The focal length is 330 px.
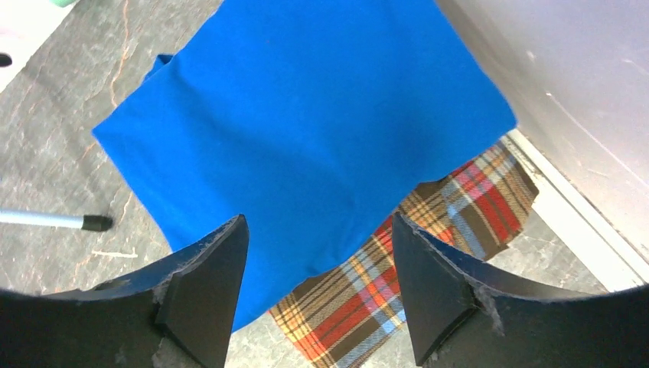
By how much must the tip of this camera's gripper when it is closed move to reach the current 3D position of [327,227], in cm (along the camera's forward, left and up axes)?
(7.6, -0.5, -1.2)

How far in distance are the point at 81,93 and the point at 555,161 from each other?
1.765 feet

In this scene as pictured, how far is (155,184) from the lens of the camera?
0.26 m

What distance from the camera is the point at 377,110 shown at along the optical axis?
21.6 centimetres

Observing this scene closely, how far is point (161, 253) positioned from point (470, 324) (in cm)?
36.0

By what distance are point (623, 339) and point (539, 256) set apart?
0.829 ft

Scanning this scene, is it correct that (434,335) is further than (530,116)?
No

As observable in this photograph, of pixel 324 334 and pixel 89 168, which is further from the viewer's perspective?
pixel 89 168

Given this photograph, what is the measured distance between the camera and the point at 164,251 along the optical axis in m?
0.36

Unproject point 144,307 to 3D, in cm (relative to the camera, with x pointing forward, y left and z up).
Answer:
(6.3, 3.4, -2.3)

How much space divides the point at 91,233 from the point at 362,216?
0.35 meters

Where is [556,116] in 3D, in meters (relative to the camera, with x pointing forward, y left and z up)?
(0.236, -0.168, 0.050)

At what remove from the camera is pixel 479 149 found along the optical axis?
0.21m

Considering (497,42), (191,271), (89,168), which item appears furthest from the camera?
(89,168)

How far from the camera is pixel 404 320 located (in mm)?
233

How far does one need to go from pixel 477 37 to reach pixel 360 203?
159mm

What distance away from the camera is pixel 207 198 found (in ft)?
0.80

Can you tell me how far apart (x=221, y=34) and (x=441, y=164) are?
0.604 feet

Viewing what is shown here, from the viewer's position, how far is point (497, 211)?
0.744ft

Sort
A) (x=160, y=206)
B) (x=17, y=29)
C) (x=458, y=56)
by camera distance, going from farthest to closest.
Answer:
(x=17, y=29), (x=160, y=206), (x=458, y=56)

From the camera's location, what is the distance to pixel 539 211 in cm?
26.0

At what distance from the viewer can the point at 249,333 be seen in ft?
1.06

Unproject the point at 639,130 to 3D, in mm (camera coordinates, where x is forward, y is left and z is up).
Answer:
(174, -168, 29)

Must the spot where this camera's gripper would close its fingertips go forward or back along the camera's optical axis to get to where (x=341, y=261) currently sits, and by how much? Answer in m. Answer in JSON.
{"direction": "forward", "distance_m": 0.079}

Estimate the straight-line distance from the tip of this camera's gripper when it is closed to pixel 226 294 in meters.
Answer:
0.05

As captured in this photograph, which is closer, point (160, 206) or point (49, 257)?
point (160, 206)

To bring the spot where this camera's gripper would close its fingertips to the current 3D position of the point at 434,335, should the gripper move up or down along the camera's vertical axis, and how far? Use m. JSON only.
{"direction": "down", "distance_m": 0.026}
